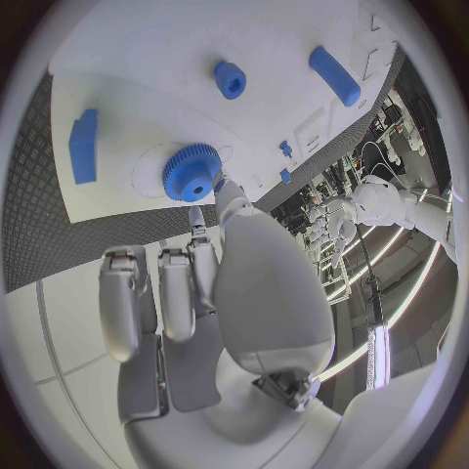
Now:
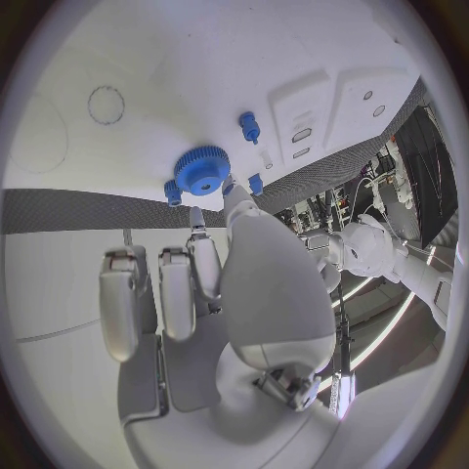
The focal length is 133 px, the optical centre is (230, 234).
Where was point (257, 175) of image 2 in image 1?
[285, 169]
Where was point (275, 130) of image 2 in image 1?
[297, 143]
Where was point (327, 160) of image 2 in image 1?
[332, 142]
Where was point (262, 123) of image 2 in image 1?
[292, 145]
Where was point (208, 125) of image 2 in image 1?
[265, 153]
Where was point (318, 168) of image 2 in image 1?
[326, 149]
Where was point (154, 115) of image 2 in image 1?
[242, 155]
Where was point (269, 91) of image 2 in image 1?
[295, 129]
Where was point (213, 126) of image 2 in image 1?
[267, 153]
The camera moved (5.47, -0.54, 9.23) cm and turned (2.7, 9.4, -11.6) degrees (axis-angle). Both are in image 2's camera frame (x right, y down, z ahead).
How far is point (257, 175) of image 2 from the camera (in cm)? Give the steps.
In image 1: (285, 169)
Lens distortion: too large to triangulate
Depth ≈ 19.6 cm
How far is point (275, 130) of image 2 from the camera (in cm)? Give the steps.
In image 1: (297, 143)
Lens distortion: too large to triangulate
Depth ≈ 11.5 cm
